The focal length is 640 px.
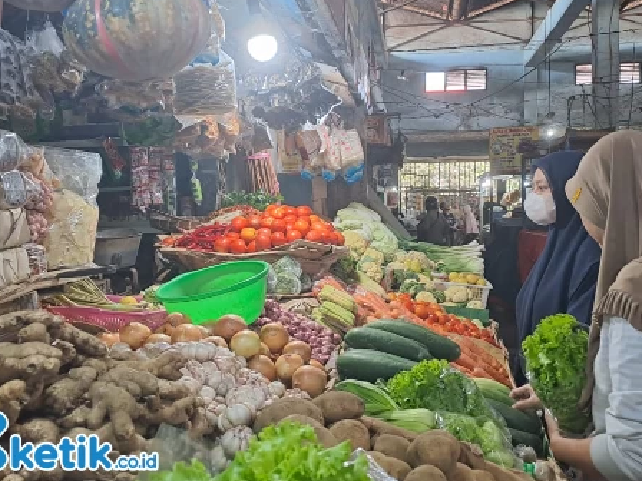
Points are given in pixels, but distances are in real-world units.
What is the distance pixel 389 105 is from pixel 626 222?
16499 mm

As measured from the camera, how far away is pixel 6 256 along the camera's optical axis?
3765 millimetres

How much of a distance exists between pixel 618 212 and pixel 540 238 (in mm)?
6817

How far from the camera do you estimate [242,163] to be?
1038 centimetres

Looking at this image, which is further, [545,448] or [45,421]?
[545,448]

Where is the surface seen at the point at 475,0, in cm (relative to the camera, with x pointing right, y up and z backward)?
(376, 586, -1545)

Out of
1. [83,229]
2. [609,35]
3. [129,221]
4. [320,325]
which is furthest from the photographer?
[609,35]

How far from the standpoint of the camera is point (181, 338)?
272 cm

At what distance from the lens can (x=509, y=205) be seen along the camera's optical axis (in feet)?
63.2

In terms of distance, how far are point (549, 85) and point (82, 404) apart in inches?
676

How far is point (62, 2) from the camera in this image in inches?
109

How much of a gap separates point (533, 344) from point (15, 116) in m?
3.80

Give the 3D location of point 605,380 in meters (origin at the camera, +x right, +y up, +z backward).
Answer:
(0.91, -0.45, -2.02)

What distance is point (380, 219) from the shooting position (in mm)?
10107

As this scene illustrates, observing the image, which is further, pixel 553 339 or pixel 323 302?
pixel 323 302

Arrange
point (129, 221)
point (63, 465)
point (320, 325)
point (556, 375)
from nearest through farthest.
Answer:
1. point (63, 465)
2. point (556, 375)
3. point (320, 325)
4. point (129, 221)

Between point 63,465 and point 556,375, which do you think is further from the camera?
point 556,375

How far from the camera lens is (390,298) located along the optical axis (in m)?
5.82

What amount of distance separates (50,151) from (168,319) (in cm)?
284

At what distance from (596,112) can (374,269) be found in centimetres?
560

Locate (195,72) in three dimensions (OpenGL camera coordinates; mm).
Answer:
(-995, 1339, -5104)

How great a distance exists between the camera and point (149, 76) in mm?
3257

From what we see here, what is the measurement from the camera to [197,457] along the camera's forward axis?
4.98ft
